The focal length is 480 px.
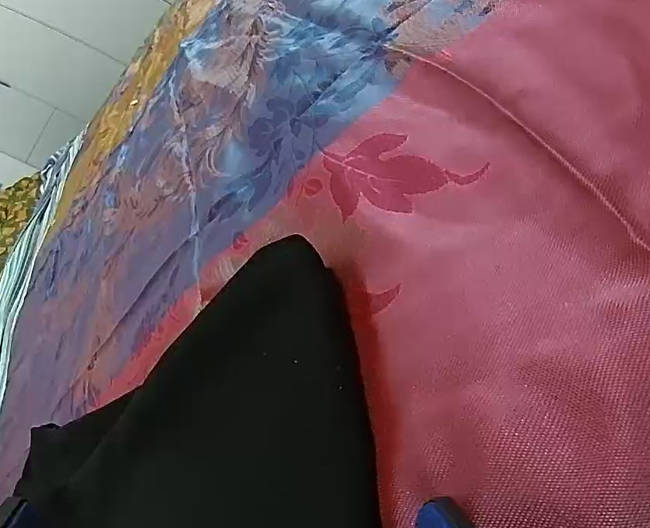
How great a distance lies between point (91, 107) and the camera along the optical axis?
1964 mm

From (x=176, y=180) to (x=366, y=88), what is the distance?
252 millimetres

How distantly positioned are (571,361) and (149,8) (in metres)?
2.11

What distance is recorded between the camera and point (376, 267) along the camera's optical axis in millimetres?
189

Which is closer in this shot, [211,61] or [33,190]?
[211,61]

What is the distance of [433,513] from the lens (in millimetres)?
104

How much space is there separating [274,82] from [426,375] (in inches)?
11.46

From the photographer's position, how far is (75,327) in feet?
1.70

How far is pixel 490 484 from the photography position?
11.1cm

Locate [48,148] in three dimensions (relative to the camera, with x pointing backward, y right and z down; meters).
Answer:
(-2.020, -1.297, -0.628)

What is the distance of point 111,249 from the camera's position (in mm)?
518

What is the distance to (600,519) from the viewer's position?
0.281 ft

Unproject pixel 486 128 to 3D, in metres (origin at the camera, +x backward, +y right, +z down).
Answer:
(-0.177, 0.065, -0.055)

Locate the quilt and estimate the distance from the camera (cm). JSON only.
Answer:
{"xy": [608, 300], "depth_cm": 11.4}

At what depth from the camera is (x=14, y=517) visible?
7.6 cm

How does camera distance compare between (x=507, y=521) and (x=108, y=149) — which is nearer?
(x=507, y=521)

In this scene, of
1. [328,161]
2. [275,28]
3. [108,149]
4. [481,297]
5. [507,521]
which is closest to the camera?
[507,521]

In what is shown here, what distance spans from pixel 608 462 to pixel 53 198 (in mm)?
1440
